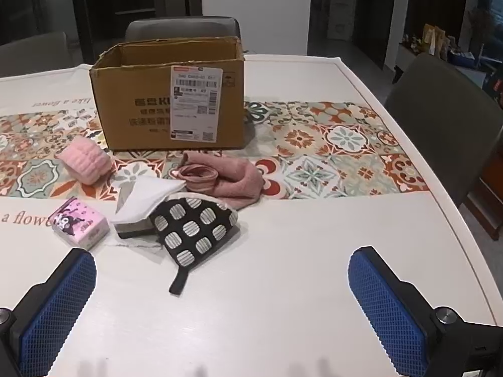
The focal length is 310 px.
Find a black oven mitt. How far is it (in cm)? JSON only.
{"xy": [192, 226], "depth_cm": 34.5}
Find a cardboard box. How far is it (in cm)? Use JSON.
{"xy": [137, 100], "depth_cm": 45.4}
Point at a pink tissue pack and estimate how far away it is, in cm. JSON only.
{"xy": [81, 224], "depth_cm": 35.2}
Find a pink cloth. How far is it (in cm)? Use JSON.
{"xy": [84, 156], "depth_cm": 42.2}
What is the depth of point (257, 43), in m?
1.65
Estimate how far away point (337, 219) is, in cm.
38.7
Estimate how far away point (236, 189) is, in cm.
40.5
